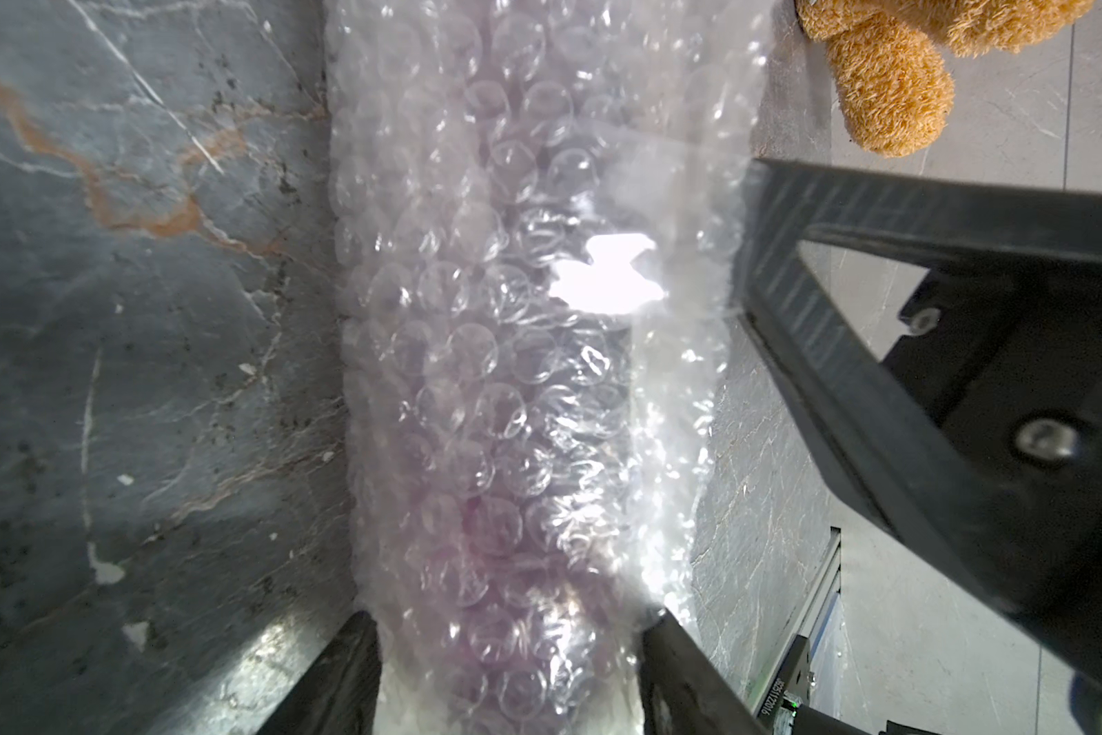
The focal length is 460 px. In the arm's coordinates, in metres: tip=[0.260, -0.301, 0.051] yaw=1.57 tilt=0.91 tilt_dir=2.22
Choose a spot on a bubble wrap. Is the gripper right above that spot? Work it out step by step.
Bubble wrap: at (542, 118)
Spot straight below the gripper: (506, 646)
Offset right in the picture ≈ -0.016 m, after correcting for the viewing angle (in raw pixels, the point is right of the landing spot)
Offset up in the picture ≈ 0.086 m
Picture right, in the arm's axes = (cos(yaw), sin(yaw)) = (cos(1.57), sin(1.57)) = (0.001, 1.000)
Picture up, in the arm's axes = (-sin(yaw), cos(yaw)) = (-1.000, 0.001)
Move = offset right × picture right + offset up × picture up = -0.016 × (0.001, 1.000) + 0.086 × (-1.000, 0.001) = (-0.086, -0.016) m
New position = tip + move = (0.260, -0.301) + (-0.086, -0.016) = (0.174, -0.317) m
Length of the move = √((-0.086)² + (-0.016)²) = 0.087 m
Lined up (within 0.02 m)? 0.087 ≥ 0.02, so no
